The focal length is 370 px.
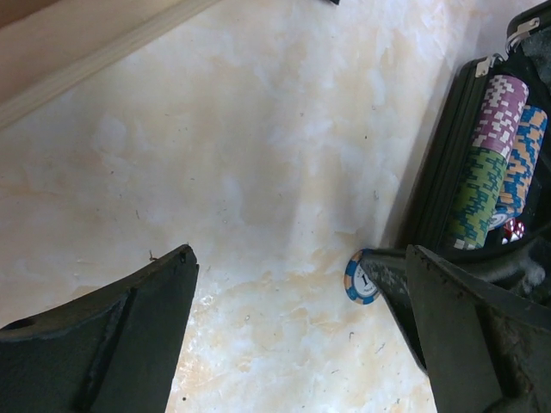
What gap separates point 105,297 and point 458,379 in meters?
0.09

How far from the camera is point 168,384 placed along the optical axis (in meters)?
0.12

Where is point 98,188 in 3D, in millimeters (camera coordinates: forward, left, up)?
(170, 78, 8)

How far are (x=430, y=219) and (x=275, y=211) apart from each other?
0.390 ft

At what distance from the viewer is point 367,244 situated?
262 millimetres

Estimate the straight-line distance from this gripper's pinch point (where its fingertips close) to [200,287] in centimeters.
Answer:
7.3

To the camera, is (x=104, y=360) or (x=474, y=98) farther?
(x=474, y=98)

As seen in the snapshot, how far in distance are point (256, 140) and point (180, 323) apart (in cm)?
11.4

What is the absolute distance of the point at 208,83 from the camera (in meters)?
0.20

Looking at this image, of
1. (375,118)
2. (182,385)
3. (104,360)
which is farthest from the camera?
(375,118)

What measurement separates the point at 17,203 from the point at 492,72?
322 mm

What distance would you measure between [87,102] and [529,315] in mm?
177

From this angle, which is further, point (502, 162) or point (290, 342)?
point (502, 162)

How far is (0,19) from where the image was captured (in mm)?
151

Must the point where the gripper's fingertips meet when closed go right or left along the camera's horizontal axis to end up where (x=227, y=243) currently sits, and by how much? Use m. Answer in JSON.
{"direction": "left", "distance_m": 0.036}

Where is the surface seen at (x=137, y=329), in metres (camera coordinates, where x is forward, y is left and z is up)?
(0.098, 0.035, -0.032)

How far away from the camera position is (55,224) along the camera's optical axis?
16.2 centimetres

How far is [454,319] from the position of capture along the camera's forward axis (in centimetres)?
9.9

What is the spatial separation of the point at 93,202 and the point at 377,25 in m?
0.22

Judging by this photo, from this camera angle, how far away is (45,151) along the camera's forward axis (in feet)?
0.52

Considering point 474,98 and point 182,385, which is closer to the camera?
point 182,385

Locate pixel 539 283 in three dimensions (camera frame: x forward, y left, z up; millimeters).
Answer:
(141, -106, -31)

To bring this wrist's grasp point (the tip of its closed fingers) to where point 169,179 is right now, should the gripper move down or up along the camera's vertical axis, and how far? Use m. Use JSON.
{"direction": "up", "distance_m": 0.033}

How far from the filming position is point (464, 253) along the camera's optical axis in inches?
7.66

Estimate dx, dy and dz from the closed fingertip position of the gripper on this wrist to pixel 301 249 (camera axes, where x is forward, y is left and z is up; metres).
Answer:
(0.082, -0.006, -0.008)

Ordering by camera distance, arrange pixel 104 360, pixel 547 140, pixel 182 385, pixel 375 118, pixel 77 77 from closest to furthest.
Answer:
1. pixel 104 360
2. pixel 77 77
3. pixel 182 385
4. pixel 375 118
5. pixel 547 140

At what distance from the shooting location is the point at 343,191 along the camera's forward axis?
24.8 cm
